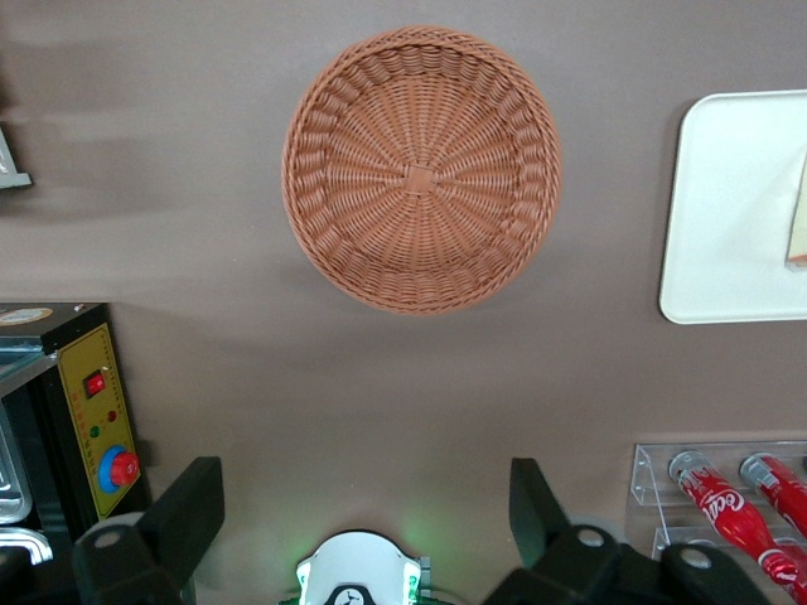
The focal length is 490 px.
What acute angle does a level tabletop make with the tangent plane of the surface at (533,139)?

52 degrees

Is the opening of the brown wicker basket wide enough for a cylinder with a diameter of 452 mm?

no

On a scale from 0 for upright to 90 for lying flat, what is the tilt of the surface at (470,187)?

89 degrees

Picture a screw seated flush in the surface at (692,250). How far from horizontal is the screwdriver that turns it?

90 degrees

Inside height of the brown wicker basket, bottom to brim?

43 mm

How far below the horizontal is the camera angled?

72 degrees

